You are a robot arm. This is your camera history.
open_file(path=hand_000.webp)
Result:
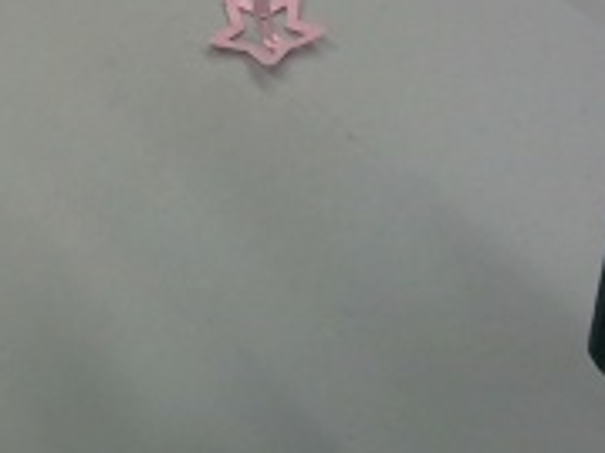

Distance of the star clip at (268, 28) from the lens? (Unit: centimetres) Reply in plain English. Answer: About 18.9 centimeters from the camera.
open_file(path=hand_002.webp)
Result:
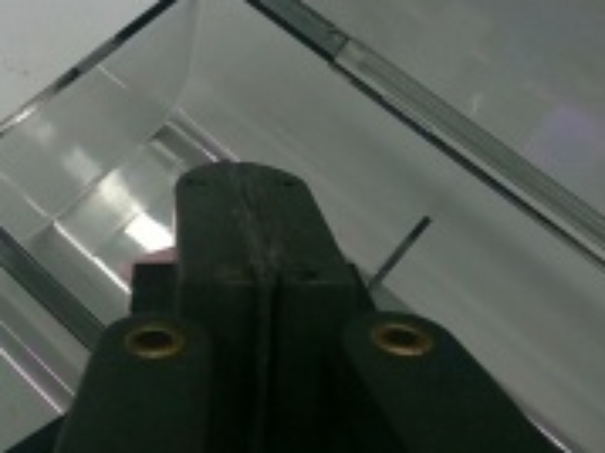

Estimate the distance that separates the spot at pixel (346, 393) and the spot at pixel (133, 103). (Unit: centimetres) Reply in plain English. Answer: About 9.3 centimeters.
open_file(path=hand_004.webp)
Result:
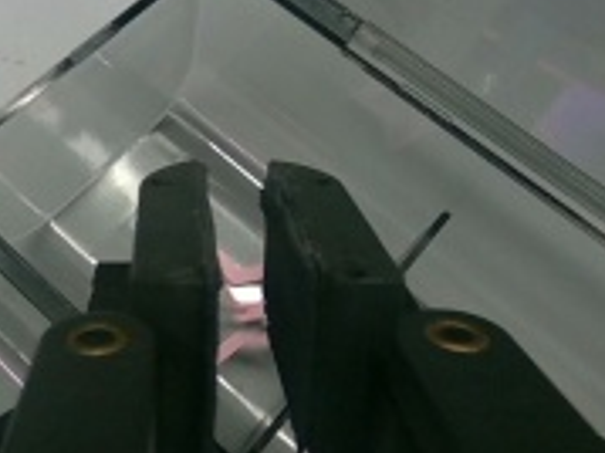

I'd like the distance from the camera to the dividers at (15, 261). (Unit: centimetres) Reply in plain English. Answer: The depth is 12.1 centimeters.
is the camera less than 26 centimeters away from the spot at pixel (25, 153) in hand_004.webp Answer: yep
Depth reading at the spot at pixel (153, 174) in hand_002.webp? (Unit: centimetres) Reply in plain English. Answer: I'd estimate 16.3 centimeters.
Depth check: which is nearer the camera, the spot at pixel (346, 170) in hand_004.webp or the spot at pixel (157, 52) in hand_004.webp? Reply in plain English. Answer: Pretty sure it's the spot at pixel (157, 52) in hand_004.webp.
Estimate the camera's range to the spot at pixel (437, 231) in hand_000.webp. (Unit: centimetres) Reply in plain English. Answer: I'd say 16.9 centimeters.
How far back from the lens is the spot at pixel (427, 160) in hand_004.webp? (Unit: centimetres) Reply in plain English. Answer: The spot at pixel (427, 160) in hand_004.webp sits about 16.0 centimeters away.
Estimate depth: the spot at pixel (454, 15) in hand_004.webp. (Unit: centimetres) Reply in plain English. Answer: 19.3 centimeters from the camera.
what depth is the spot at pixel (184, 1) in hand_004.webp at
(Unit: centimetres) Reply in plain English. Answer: About 13.1 centimeters from the camera.
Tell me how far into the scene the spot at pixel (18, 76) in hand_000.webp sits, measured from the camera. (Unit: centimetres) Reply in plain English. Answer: It's roughly 17.7 centimeters from the lens.
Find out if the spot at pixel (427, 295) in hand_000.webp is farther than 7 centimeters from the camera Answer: yep
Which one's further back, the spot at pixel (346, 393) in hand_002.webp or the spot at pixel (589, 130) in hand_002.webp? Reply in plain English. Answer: Probably the spot at pixel (589, 130) in hand_002.webp.
